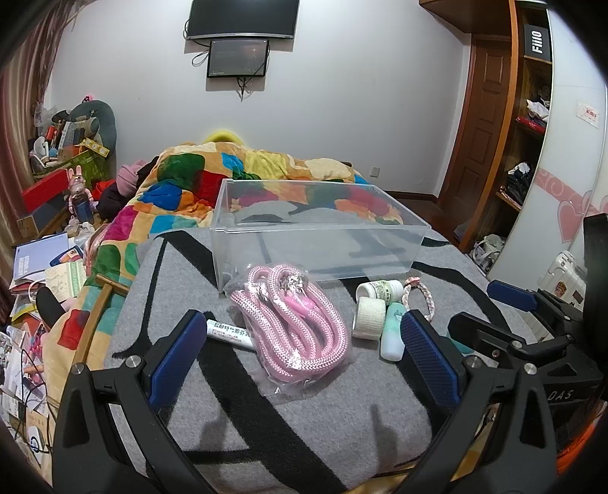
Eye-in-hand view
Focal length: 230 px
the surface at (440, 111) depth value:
68 inches
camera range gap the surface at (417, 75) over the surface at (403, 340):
54 inches
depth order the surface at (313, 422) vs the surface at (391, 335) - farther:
the surface at (391, 335)
